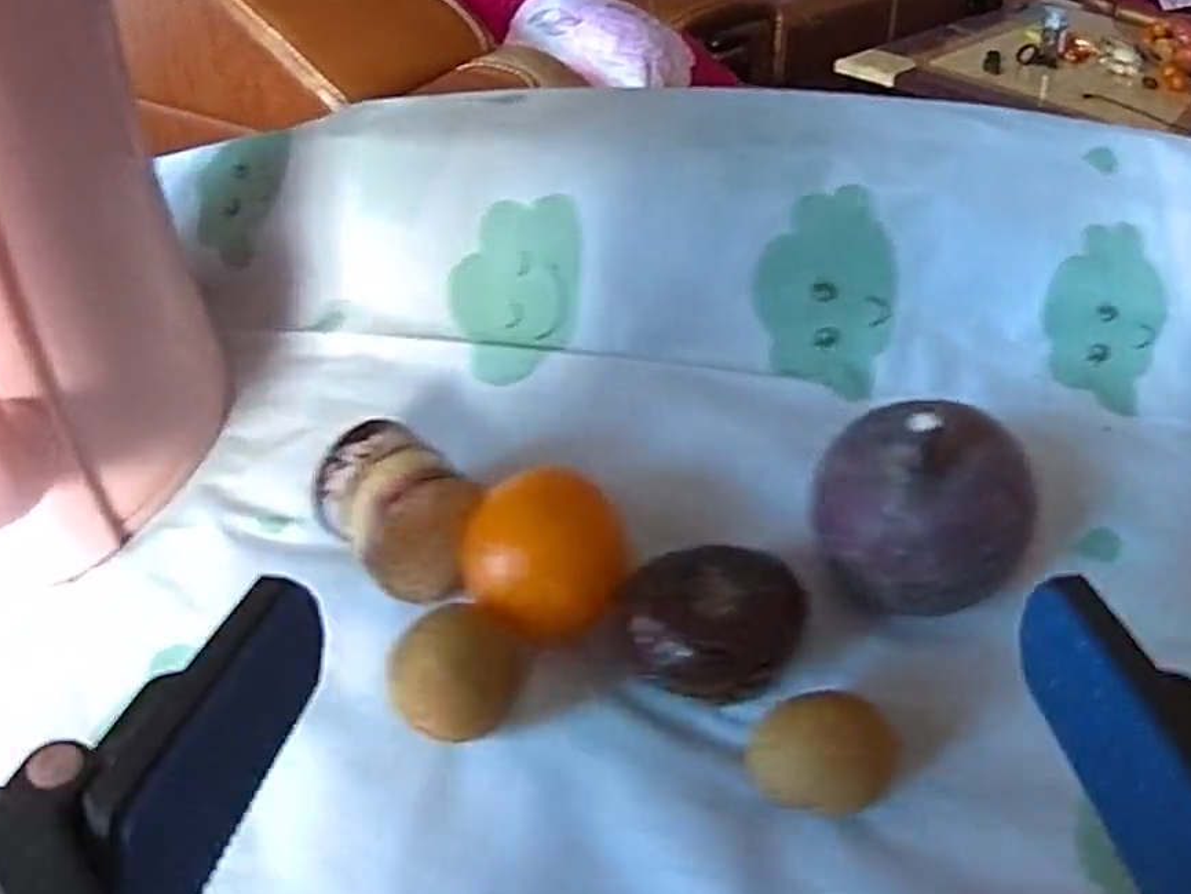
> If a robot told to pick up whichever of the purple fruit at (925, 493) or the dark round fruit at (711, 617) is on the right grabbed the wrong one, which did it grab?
The dark round fruit
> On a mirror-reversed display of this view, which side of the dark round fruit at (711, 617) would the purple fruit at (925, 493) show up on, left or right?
Left
